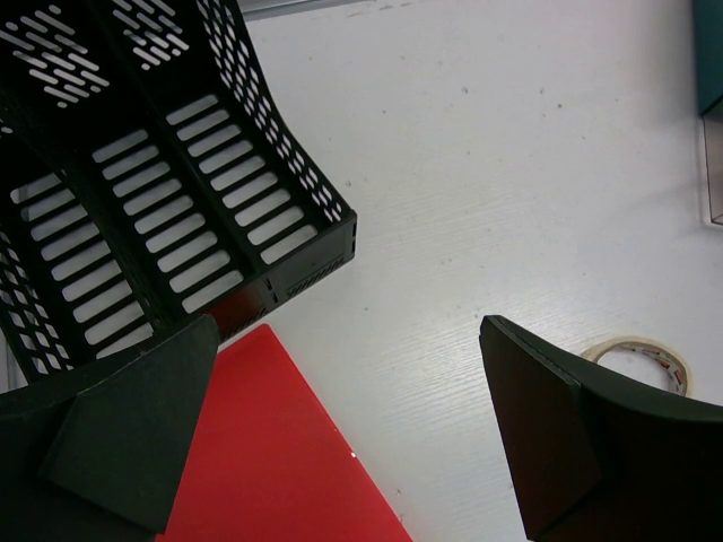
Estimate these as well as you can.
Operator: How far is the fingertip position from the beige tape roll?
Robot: ~371 millimeters
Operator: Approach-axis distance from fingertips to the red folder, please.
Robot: ~17 millimeters
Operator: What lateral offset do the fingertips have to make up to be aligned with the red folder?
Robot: left by 66 millimeters
